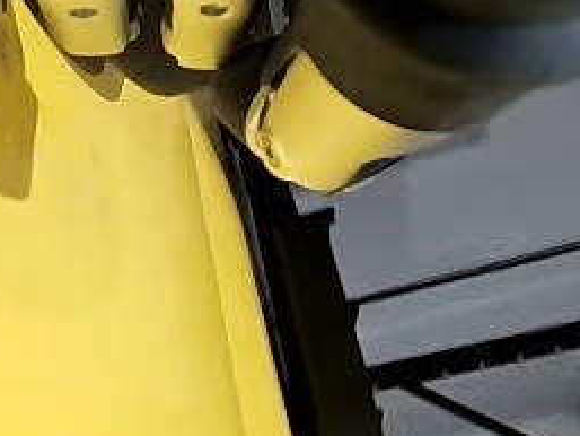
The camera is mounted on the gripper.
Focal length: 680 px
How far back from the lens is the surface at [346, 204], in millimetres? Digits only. 1158
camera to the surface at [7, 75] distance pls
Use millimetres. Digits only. 118
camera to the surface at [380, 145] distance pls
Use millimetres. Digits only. 94
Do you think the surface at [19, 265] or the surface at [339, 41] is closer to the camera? surface at [339, 41]
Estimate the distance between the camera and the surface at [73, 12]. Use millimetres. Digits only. 93
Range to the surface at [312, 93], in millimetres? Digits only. 89
